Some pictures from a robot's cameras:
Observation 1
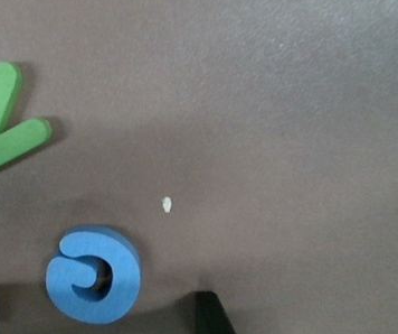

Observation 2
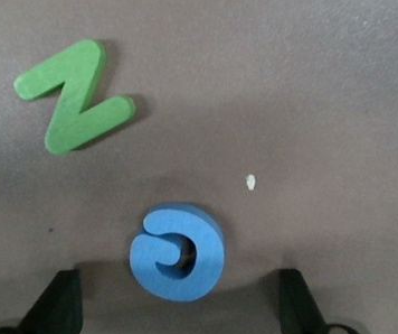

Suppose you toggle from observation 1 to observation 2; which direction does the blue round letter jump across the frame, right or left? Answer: right
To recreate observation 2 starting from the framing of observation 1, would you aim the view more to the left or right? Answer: left
